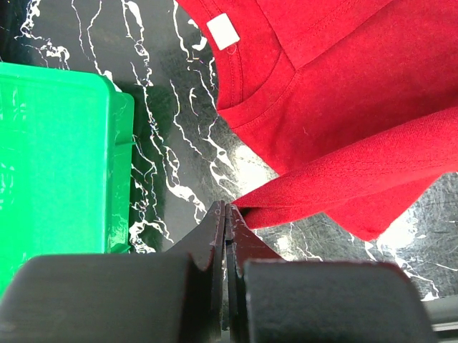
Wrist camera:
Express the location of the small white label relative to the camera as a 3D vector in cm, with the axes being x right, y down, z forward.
[-0.7, -13.0, 24.8]
